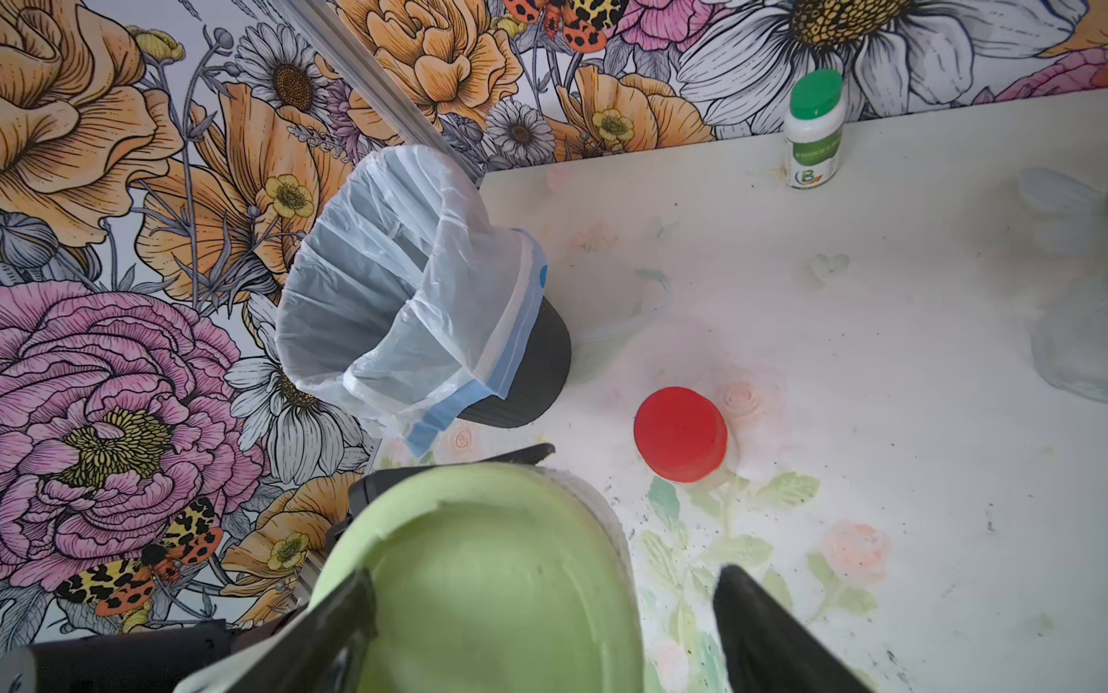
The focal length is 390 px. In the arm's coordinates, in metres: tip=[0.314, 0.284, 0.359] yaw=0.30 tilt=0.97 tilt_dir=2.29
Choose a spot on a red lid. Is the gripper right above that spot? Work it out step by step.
Red lid: pixel (678, 422)
Where the gripper would land: (730, 547)
Gap right in the picture ~ -0.009 m
Gap up in the picture ~ 0.087 m
Picture right, in the arm's axes = (cos(yaw), sin(yaw)) = (cos(0.30), sin(0.30)) = (0.955, 0.296)
Picture up, in the arm's axes = (-sin(yaw), cos(yaw)) = (-0.296, 0.955)
Move = gap right * picture right + gap up * picture up = -0.009 * (0.955, 0.296) + 0.087 * (-0.296, 0.955) = (-0.034, 0.080) m
Goal = tip + move = (0.314, 0.284) + (-0.034, 0.080) = (0.280, 0.364) m
Length of the move = sqrt((-0.034)**2 + 0.080**2) = 0.087 m
Lined up (within 0.02 m)? 0.087 >= 0.02, so no
